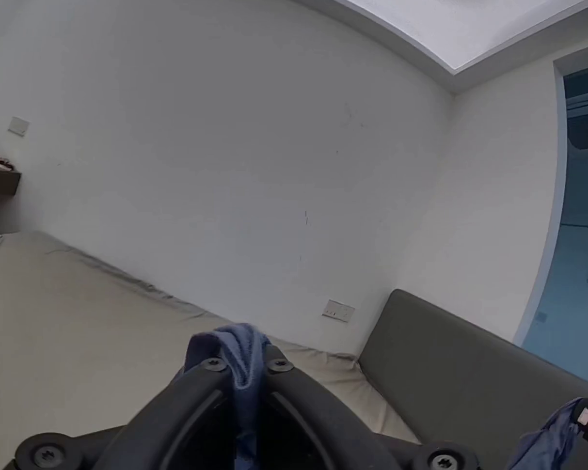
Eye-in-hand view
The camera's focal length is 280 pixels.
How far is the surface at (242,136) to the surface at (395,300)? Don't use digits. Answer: One hundred twenty centimetres.
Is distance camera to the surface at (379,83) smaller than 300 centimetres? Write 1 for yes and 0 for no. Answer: 1
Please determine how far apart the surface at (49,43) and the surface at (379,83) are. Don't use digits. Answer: Two hundred eleven centimetres.
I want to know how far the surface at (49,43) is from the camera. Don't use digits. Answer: Ninety-five centimetres.
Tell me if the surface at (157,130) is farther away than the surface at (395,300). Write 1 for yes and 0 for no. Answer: 0
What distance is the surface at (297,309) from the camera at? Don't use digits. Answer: One hundred forty-six centimetres.
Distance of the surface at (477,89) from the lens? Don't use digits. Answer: One hundred thirty-eight centimetres.
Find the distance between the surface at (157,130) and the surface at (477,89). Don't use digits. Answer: One hundred ninety-three centimetres.
